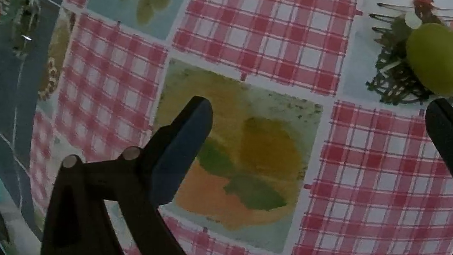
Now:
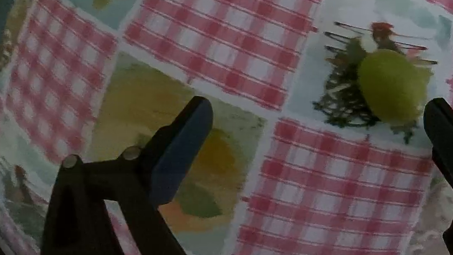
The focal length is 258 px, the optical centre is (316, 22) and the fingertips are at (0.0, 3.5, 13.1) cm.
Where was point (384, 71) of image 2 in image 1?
[430, 45]
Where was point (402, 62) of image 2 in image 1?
[447, 35]
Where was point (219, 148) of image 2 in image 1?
[279, 138]
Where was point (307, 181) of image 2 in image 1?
[366, 161]
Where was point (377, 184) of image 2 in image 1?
[434, 158]
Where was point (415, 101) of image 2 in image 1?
out of view
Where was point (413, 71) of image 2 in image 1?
out of view
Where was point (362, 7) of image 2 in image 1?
out of view
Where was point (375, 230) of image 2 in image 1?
[436, 206]
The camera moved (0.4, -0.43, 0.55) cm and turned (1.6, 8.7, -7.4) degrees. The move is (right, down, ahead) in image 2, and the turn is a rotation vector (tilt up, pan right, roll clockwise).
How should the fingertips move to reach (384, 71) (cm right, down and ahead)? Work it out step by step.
Match in image 1: (430, 45)
Lens distortion: too large to triangulate
Depth by eye ≈ 14.4 cm
Right of the camera = (x − centre x) × depth / focal length = (384 − 316) × 14.4 / 258 = 3.8 cm
Down from the camera = (y − centre y) × depth / focal length = (71 − 22) × 14.4 / 258 = 2.7 cm
Offset = (right, down, depth) − fingertips = (3.8, 2.7, 14.4) − (0.0, 3.5, 13.1) = (3.8, -0.8, 1.3) cm
If I closed now, would that point be between the fingertips? maybe
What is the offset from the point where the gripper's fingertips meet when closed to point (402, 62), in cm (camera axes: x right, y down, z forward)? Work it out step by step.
Match in image 1: (447, 35)
Lens distortion: too large to triangulate
Depth by eye ≈ 14.8 cm
Right of the camera ≈ 5.2 cm
Down from the camera ≈ 2.4 cm
Offset = (right, down, depth) − fingertips = (5.2, 2.4, 14.8) − (0.0, 3.5, 13.1) = (5.2, -1.1, 1.7) cm
If I closed now, would that point be between the fingertips? no
